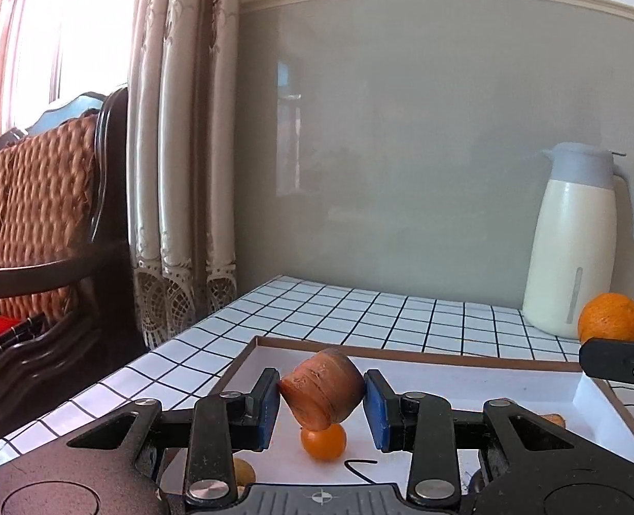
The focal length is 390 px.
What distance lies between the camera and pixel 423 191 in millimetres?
615

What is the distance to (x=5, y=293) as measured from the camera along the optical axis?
1.459 feet

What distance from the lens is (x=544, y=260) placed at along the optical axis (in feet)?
1.553

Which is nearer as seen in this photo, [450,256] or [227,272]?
[450,256]

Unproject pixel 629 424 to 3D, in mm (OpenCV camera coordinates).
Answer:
(250, 127, 209)

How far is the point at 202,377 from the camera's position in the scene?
1.189ft

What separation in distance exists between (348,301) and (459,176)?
27.3 cm

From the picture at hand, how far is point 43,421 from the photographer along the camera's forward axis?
0.841 ft

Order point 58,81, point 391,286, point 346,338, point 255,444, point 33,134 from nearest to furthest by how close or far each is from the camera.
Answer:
point 255,444, point 346,338, point 391,286, point 33,134, point 58,81

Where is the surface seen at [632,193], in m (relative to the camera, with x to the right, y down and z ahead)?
(0.448, -0.102, 0.408)

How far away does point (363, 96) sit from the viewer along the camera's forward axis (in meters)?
0.623

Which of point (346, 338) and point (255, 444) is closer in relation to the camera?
point (255, 444)

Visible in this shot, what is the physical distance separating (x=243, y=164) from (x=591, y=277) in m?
0.627

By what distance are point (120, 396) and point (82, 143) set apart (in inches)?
24.89

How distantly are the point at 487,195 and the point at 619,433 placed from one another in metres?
0.437

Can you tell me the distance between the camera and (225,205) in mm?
680

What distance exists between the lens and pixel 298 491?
0.059 metres
